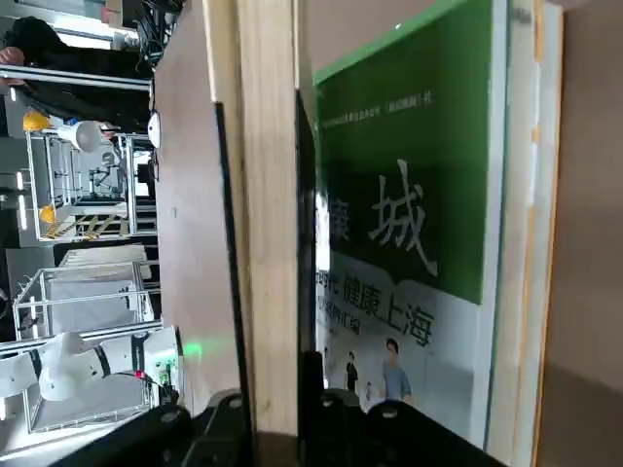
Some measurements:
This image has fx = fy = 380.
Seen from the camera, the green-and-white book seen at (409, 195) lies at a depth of 16.9 centimeters.
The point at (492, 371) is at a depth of 14.5 centimeters.
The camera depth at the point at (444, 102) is 14.5 centimeters.
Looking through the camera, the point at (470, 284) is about 14.2 centimeters away.
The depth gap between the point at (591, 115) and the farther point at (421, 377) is 2.9 centimeters.
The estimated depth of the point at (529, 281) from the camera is 15.1 centimeters.
